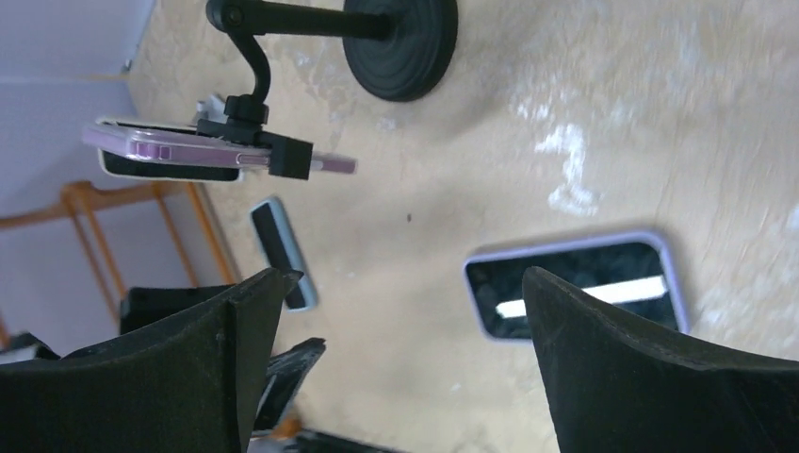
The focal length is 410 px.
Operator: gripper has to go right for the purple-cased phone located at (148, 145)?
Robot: nope
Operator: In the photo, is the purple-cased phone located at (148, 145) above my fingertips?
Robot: Yep.
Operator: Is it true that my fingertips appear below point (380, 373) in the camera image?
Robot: Nope.
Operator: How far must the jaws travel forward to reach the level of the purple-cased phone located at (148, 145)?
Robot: 6.4 centimeters forward.
